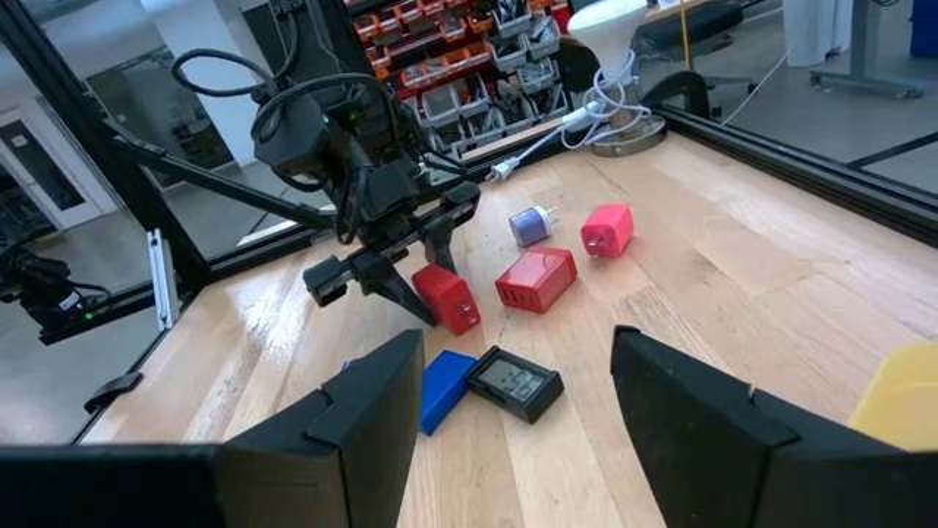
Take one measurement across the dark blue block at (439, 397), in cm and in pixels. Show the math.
True span ≈ 6.3 cm
Endpoints: (428, 435), (454, 352)
Span in the image = sqrt((454 - 428)^2 + (435 - 352)^2) = 87 px
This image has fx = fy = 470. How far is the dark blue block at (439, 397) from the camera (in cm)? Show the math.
Distance from the camera = focal length * true span / span in the image = 470 * 6.3 / 87 = 34.0 cm
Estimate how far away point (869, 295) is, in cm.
28.8
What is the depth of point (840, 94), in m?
2.52
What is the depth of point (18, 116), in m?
4.28
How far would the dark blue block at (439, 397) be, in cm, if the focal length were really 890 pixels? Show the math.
Distance from the camera = focal length * true span / span in the image = 890 * 6.3 / 87 = 64.4 cm
